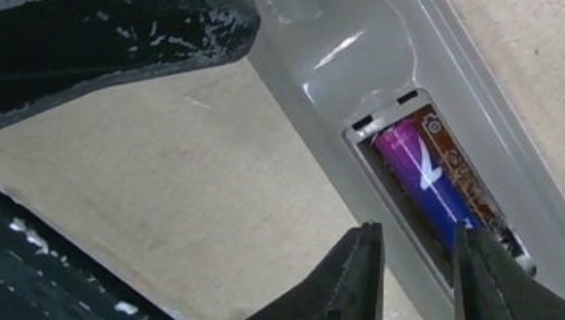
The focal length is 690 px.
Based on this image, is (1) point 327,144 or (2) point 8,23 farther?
(1) point 327,144

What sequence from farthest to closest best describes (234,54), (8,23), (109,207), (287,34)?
(109,207)
(287,34)
(234,54)
(8,23)

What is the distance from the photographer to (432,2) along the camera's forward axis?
158mm

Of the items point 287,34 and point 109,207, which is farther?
point 109,207

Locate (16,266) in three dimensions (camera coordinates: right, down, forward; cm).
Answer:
(-7.9, 3.2, 23.5)

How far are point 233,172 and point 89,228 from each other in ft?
0.165

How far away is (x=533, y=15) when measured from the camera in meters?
0.164

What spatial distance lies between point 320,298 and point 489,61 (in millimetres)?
97

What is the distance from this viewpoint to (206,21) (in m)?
0.118

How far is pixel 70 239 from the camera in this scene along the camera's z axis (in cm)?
22.9

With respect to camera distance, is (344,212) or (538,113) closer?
(538,113)

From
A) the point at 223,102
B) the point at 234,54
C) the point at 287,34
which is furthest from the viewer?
the point at 223,102

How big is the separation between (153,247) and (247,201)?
0.113 ft

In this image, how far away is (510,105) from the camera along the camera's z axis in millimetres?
169

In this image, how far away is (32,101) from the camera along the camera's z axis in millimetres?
111

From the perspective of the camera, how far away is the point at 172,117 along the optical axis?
20.4cm

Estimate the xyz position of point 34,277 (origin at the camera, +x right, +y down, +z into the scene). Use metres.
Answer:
(-0.074, 0.035, 0.235)

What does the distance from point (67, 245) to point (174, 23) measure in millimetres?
132

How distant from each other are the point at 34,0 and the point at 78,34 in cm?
1.1

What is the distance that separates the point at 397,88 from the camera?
0.160m

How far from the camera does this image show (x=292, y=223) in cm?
20.5

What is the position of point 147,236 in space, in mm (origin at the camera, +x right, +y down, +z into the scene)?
(-39, 22, 221)

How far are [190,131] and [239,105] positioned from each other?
17 mm
